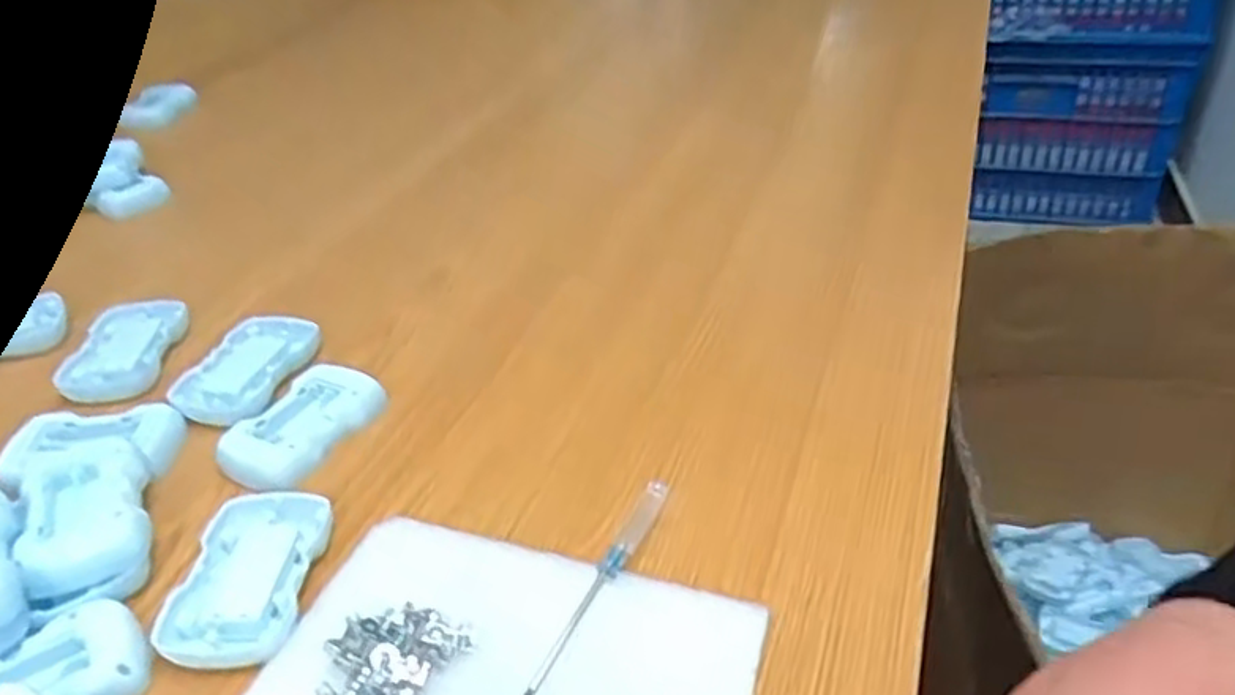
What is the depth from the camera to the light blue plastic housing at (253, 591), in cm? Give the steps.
Edges: (291, 491), (201, 669)
Real size across the line of sight ≈ 8.8 cm
Size in pixels = √((291 − 201)² + (669 − 491)²) = 199 px
Focal length ≈ 920 px
Depth = focal length × real size ÷ size in pixels = 920 × 8.8 ÷ 199 = 40.7 cm
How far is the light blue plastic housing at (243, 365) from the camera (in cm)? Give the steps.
Edges: (190, 420), (300, 318)
Real size across the line of sight ≈ 8.9 cm
Size in pixels = √((300 − 190)² + (420 − 318)²) = 150 px
Depth = focal length × real size ÷ size in pixels = 920 × 8.9 ÷ 150 = 54.6 cm
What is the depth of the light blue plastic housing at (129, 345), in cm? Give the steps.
Edges: (164, 299), (83, 403)
Real size across the line of sight ≈ 8.2 cm
Size in pixels = √((164 − 83)² + (403 − 299)²) = 132 px
Depth = focal length × real size ÷ size in pixels = 920 × 8.2 ÷ 132 = 57.2 cm
